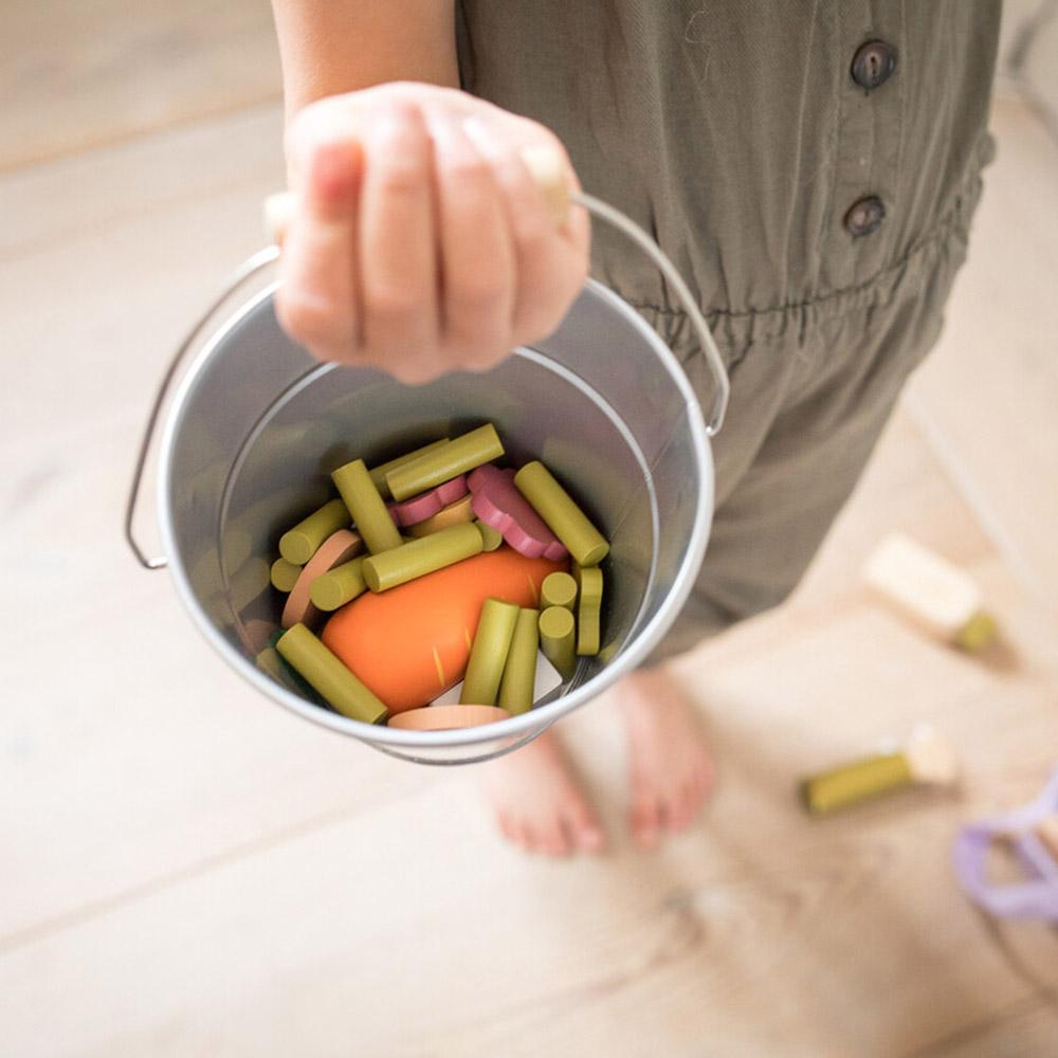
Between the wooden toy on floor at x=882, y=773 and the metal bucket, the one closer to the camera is the metal bucket.
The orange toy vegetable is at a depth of 53.9 centimeters.
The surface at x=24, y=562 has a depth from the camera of 88.3 centimeters.
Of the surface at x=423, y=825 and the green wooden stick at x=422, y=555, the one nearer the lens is the green wooden stick at x=422, y=555.
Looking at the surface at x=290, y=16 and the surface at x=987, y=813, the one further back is the surface at x=987, y=813.
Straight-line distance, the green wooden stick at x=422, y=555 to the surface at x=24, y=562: 41.8 centimeters.
